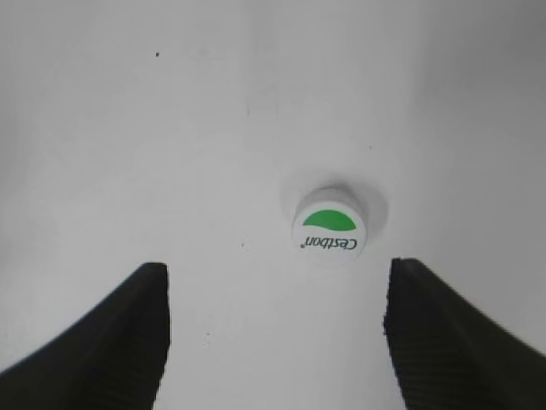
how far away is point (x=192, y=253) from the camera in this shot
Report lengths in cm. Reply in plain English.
In camera coordinates, point (x=192, y=253) has a depth of 22.4 centimeters.
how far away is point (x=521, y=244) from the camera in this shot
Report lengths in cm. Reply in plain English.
In camera coordinates, point (x=521, y=244) has a depth of 19.3 centimeters.
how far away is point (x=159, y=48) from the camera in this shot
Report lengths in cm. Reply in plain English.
In camera coordinates, point (x=159, y=48) has a depth of 19.4 centimeters.
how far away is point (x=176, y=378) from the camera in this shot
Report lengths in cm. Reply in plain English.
In camera coordinates, point (x=176, y=378) has a depth of 25.2 centimeters.
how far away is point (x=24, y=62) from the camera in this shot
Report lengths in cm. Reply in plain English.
In camera coordinates, point (x=24, y=62) has a depth of 20.7 centimeters.
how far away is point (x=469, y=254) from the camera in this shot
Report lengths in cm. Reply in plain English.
In camera coordinates, point (x=469, y=254) has a depth of 19.8 centimeters.
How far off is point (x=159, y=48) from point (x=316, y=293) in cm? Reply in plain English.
The direct distance between point (x=316, y=293) and point (x=159, y=48) works out to 12.4 centimeters.
